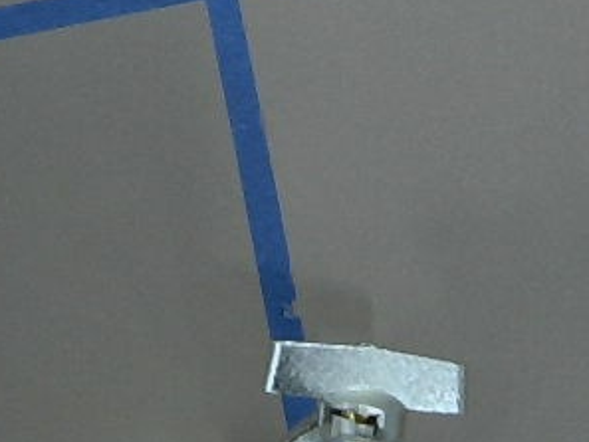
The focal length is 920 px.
* **the spot at x=425, y=183 depth estimate (centimeters):** 27
* **the spot at x=106, y=407 depth estimate (centimeters):** 27
* **the spot at x=542, y=258 depth estimate (centimeters):** 27
* **the spot at x=260, y=115 depth estimate (centimeters):** 27
* **the spot at x=209, y=139 depth estimate (centimeters):** 27
* **the spot at x=308, y=373 depth estimate (centimeters):** 22
